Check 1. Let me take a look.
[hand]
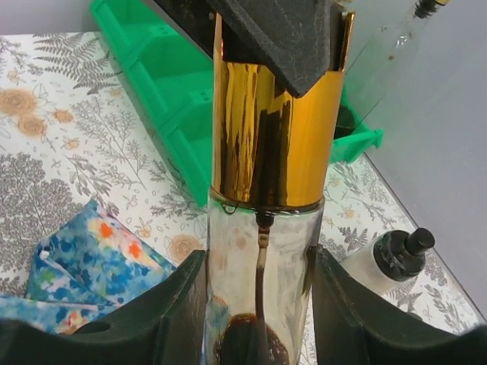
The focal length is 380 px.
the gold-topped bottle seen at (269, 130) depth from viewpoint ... 0.110 meters.
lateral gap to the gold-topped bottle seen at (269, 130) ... Right 0.003 meters.
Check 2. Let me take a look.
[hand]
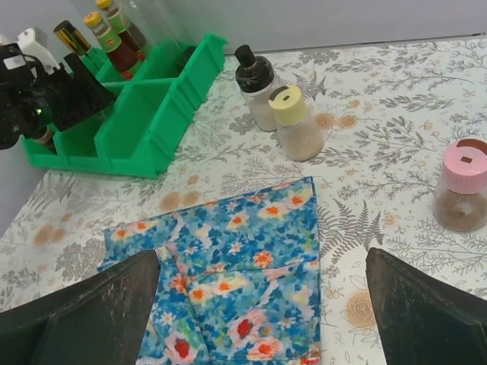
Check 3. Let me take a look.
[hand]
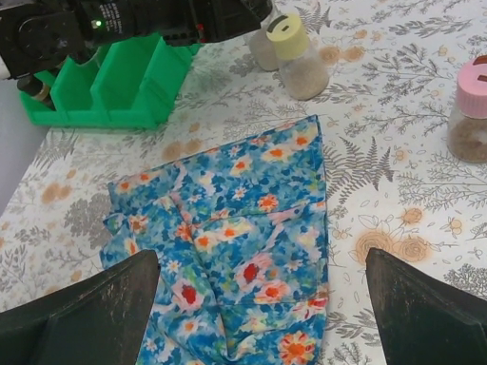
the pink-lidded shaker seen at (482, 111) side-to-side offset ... Right 0.201 meters.
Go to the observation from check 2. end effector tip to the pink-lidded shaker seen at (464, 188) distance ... 0.310 meters.
